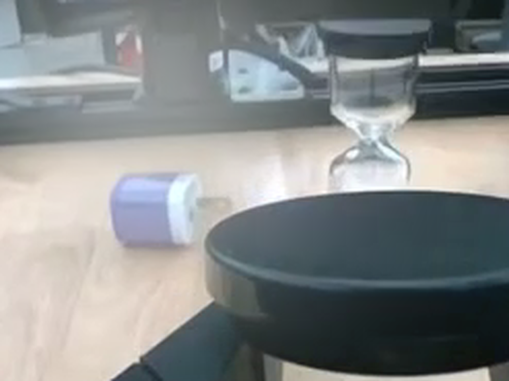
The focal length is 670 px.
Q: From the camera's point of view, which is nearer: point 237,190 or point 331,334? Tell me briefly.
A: Point 331,334 is closest.
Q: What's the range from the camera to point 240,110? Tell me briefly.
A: Its depth is about 45.0 centimetres.
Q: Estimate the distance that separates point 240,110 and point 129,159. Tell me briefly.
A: Somewhere around 8.2 centimetres.
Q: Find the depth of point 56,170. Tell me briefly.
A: I'd estimate 41.0 centimetres.
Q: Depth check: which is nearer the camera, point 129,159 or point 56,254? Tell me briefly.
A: Pretty sure it's point 56,254.
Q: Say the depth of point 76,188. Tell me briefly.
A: About 38.2 centimetres.
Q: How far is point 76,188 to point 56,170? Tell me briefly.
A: My estimate is 3.6 centimetres.
